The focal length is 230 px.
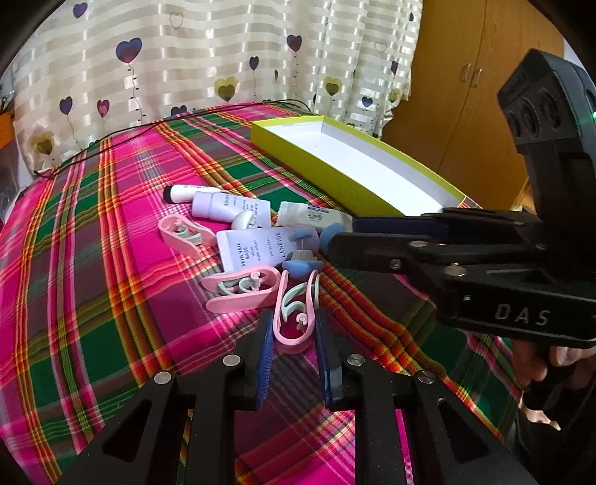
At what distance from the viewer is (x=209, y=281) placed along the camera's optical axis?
142 millimetres

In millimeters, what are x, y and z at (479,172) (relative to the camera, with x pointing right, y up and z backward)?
(809, 375, -728)

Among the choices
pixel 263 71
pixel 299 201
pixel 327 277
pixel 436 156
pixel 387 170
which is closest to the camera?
pixel 327 277

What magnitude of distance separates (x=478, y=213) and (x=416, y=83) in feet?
3.586

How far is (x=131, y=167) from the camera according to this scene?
0.248 meters

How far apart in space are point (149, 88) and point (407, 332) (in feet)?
2.144

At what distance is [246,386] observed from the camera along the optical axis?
0.068 metres

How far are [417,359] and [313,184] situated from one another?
0.204 metres

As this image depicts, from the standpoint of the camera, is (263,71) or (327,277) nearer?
(327,277)

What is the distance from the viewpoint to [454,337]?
140mm

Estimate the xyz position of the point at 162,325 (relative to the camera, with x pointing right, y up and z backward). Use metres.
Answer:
(-0.086, -0.044, -0.124)

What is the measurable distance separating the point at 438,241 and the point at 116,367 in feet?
0.687

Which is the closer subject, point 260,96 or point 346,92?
point 260,96

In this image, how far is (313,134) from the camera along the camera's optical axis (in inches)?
14.30

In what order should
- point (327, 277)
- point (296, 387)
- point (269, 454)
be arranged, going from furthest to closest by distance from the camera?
point (327, 277), point (296, 387), point (269, 454)

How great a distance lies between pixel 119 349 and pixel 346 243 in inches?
6.03

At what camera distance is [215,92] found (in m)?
0.476

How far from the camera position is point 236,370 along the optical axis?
0.072 meters

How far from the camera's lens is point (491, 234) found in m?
0.095

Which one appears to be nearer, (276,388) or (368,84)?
(276,388)

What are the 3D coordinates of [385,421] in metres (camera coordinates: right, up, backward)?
(0.024, -0.044, -0.047)

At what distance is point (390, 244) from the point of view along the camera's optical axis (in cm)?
9.4

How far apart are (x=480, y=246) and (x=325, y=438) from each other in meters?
0.117
